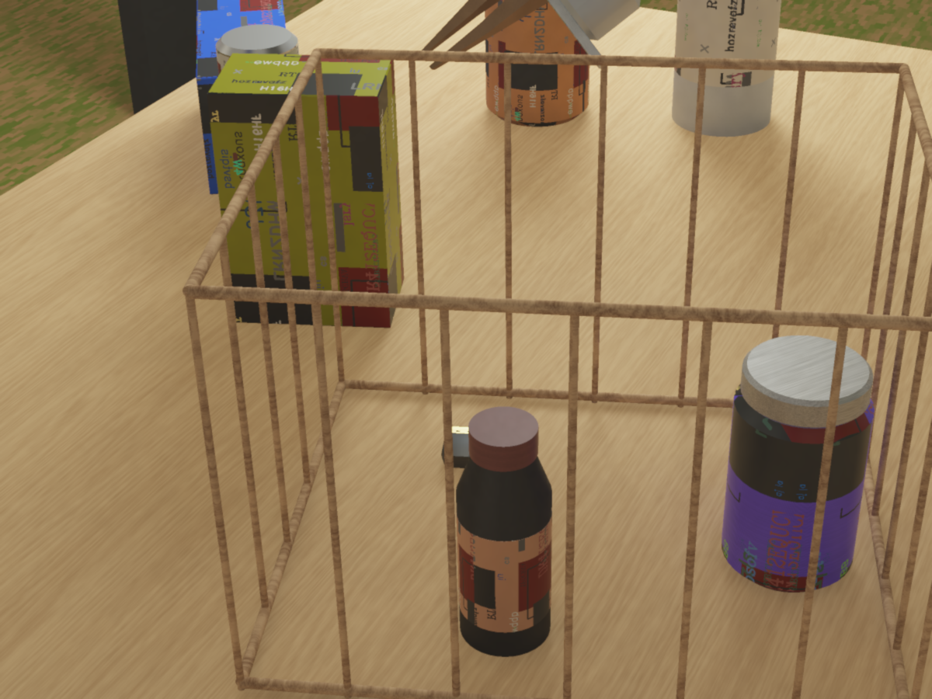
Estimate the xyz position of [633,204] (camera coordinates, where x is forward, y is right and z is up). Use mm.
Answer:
(1086, 117, 101)

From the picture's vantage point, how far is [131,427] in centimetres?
86.8

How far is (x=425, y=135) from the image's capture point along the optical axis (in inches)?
46.89

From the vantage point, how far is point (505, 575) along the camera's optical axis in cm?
68.2

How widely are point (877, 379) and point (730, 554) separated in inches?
4.95

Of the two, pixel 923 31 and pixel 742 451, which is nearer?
pixel 742 451

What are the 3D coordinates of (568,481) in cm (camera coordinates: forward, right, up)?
(61.0, 4.0, -5.2)

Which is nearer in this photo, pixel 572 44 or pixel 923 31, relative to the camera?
pixel 572 44

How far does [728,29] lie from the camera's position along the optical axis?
1133 mm

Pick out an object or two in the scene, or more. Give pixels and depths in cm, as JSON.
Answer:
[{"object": "bottle", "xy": [504, 536], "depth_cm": 67.0}]

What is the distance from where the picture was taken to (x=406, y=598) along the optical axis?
74.3 centimetres

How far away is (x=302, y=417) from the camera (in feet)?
2.589

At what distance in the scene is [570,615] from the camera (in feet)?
2.121

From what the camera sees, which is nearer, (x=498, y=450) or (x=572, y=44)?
(x=498, y=450)

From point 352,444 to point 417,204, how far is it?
136mm

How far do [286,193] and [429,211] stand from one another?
0.627 ft

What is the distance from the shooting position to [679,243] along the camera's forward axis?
103.7 cm

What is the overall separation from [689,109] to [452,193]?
0.674 ft
